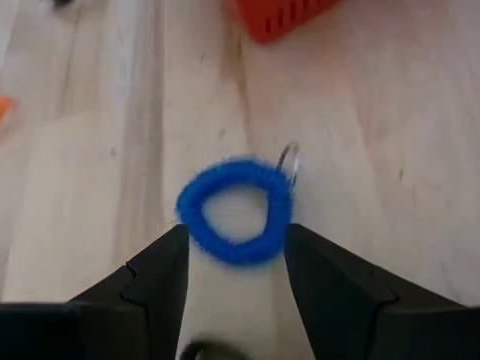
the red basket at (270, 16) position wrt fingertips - right 0.021 meters, up 0.075 meters and forward 0.076 meters
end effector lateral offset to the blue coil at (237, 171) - right 0.003 meters
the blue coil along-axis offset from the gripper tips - 0.035 meters
